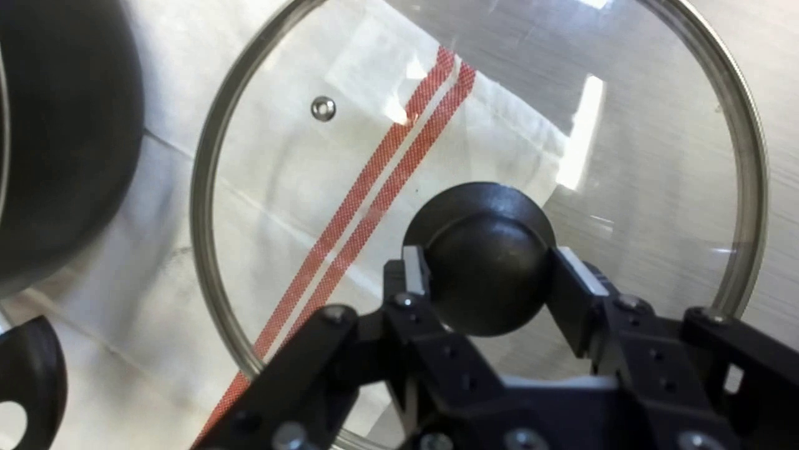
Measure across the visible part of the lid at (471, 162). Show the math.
True size ≈ 24.0 cm
Edges: (192, 198), (759, 126)
Size in pixels = sqrt((759 - 192)^2 + (198 - 126)^2) = 572 px
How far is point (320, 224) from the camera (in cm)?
27.2
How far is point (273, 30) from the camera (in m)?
0.190
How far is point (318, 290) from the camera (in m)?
0.282
